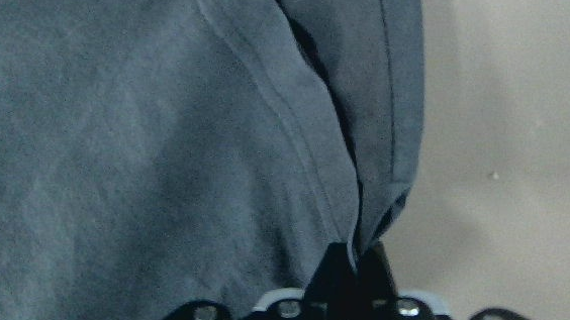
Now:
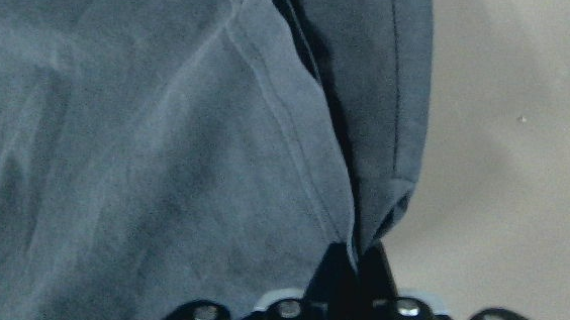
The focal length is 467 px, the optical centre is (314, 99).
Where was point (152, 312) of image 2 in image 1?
out of view
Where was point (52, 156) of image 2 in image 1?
out of view
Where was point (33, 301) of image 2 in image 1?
out of view
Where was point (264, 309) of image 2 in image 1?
on the gripper
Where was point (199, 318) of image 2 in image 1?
on the gripper
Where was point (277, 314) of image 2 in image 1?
on the gripper
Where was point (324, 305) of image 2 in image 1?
on the gripper
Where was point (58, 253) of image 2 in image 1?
out of view
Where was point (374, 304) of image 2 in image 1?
on the gripper
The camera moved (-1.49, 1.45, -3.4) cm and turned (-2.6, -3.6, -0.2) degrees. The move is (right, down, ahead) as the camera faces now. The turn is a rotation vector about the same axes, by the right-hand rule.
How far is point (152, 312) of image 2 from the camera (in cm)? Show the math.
Match in image 1: out of view, so can't triangulate
Depth ≈ 18.5 cm
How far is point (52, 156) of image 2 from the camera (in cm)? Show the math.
Match in image 1: out of view, so can't triangulate
Depth ≈ 19.8 cm
